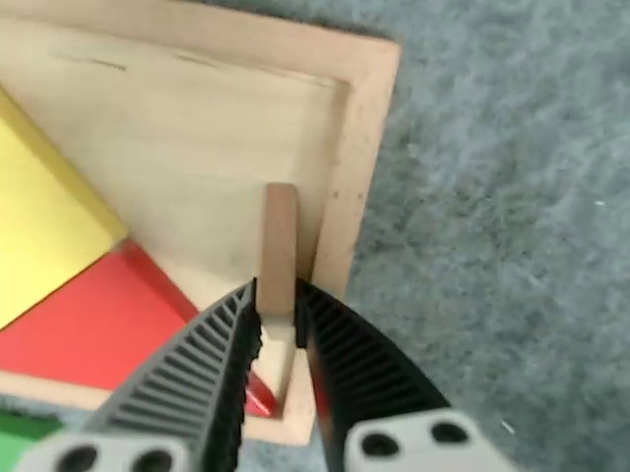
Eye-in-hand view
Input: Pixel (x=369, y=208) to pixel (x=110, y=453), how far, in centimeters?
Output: 7.4 cm
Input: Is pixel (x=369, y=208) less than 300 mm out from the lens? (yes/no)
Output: yes
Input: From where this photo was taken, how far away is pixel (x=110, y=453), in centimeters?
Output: 6.8 cm
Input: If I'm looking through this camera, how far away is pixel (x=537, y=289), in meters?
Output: 0.120 m
